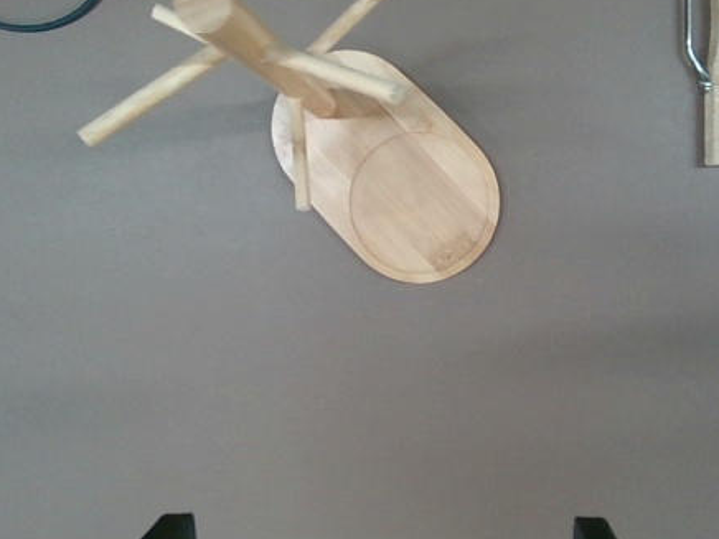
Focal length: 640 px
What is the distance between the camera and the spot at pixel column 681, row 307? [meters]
Approx. 0.546 m
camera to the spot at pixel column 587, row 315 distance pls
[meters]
Approx. 0.556 m
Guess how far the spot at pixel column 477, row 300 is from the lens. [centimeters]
Approx. 56.5 cm
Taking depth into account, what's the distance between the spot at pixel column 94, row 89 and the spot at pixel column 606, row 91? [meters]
Approx. 0.439 m
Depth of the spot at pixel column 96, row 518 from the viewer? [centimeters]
Approx. 62.7 cm
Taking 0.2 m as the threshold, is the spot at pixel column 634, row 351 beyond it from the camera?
Yes
